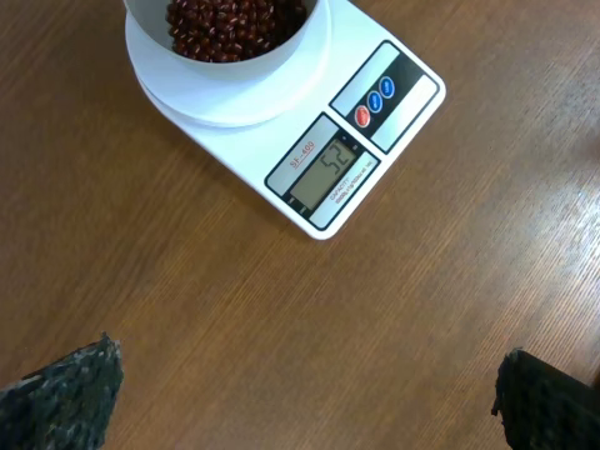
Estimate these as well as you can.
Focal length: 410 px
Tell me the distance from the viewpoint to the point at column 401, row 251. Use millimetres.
300 mm
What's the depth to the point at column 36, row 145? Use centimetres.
31.6 cm
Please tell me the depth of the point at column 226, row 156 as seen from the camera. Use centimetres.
28.7 cm
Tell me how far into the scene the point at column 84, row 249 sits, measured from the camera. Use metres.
0.305 m
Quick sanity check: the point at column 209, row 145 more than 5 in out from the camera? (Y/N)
Y
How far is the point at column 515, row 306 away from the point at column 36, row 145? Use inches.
15.0 in
